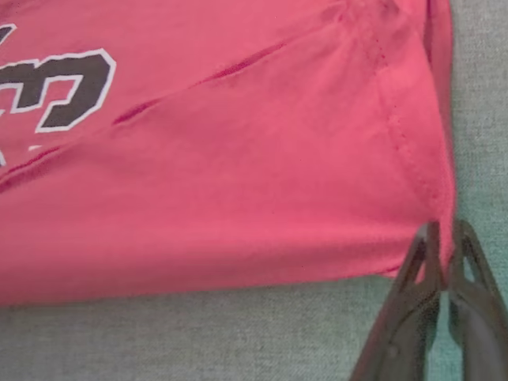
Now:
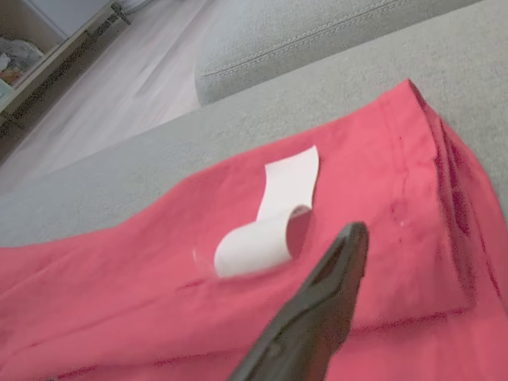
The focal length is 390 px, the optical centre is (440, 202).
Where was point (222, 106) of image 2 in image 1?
out of view
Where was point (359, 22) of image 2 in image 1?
out of view
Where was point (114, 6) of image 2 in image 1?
out of view
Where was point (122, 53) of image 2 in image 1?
out of view
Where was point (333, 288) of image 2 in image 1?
on the gripper
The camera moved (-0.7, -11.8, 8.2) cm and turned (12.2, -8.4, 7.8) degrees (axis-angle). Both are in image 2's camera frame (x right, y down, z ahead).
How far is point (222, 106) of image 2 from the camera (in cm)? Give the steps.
Match in image 1: out of view, so can't triangulate
Depth by eye ≈ 29.2 cm
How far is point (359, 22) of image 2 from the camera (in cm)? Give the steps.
Match in image 1: out of view, so can't triangulate
Depth by eye ≈ 41.9 cm
